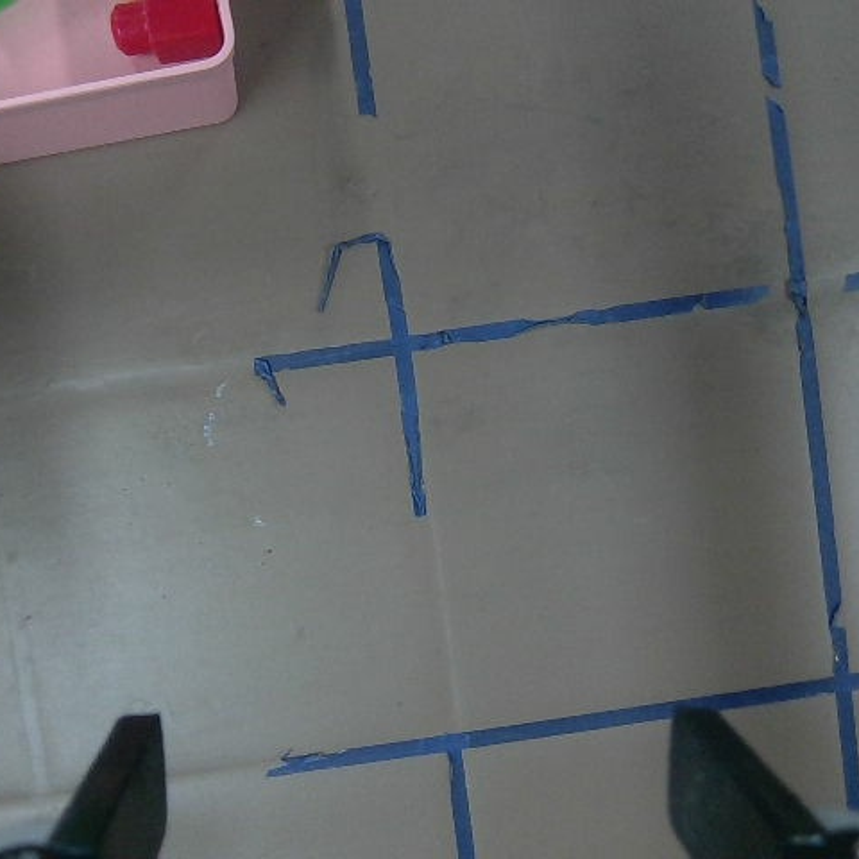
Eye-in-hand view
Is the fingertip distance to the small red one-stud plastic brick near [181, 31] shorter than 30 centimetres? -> Nope
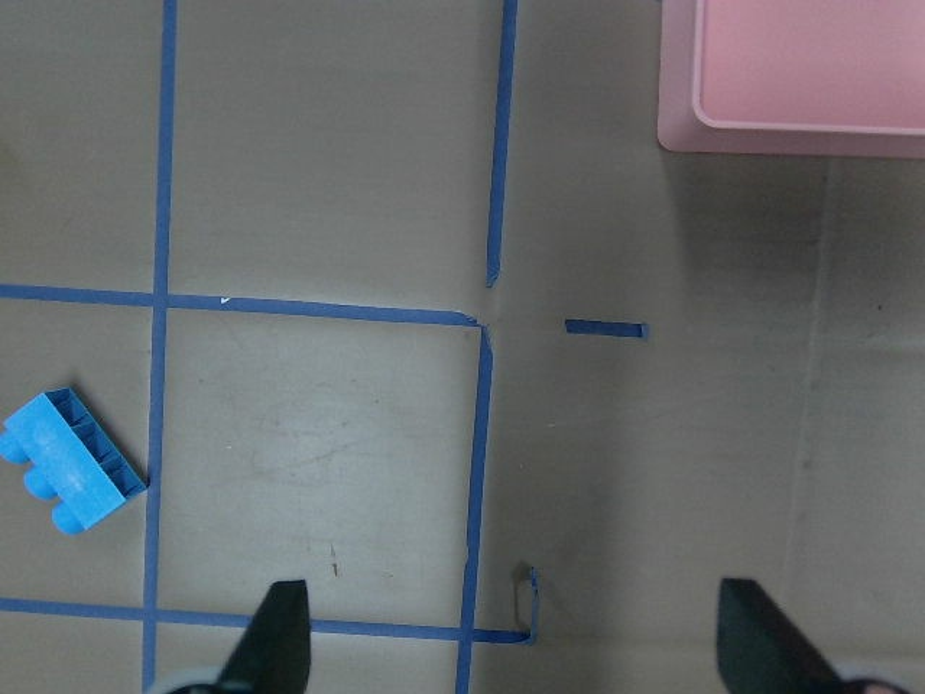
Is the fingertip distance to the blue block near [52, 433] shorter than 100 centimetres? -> Yep
